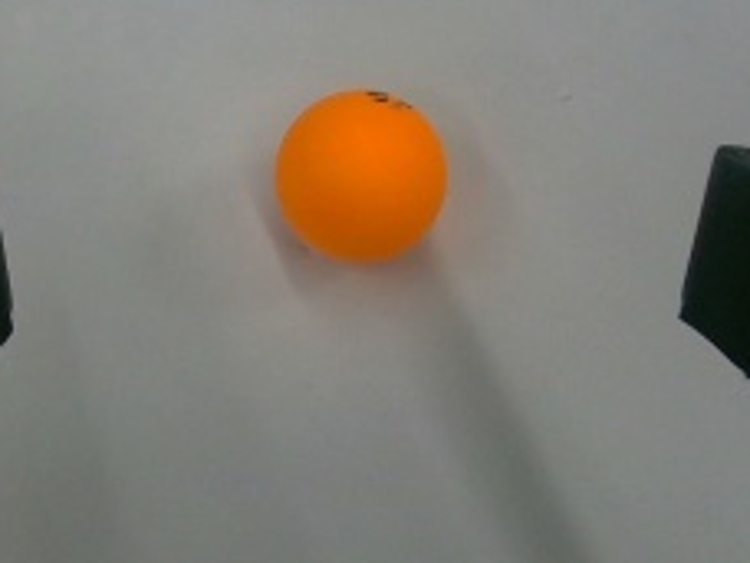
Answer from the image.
What width must the gripper clear to close on the ball?
1.5 in, roughly.
How far away does the ball sit from the point where this was shot?
Around 6.0 in.
